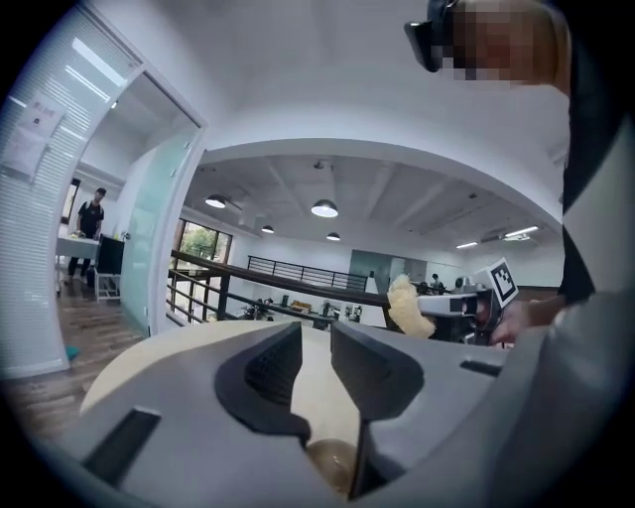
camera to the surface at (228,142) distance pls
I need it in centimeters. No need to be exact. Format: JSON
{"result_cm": 110}

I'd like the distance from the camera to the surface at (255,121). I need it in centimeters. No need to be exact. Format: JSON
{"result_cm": 109}

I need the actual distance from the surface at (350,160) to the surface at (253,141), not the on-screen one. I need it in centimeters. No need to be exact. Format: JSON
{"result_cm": 188}

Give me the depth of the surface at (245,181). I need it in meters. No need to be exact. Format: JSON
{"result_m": 3.19}

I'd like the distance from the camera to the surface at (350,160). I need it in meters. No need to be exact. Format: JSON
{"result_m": 2.37}

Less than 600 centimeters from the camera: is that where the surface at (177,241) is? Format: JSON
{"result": true}

